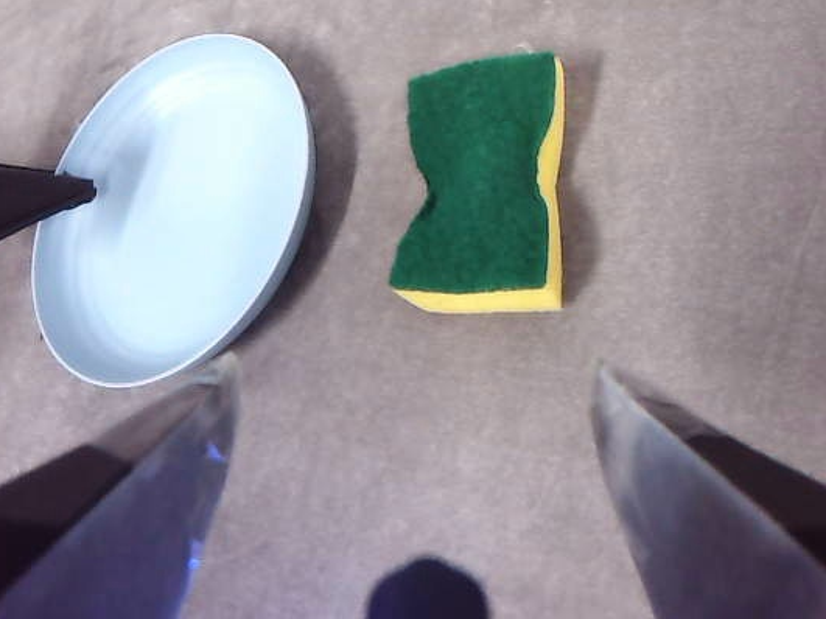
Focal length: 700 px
Out of the sponge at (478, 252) and the plate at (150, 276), the TCP is closer to the sponge.
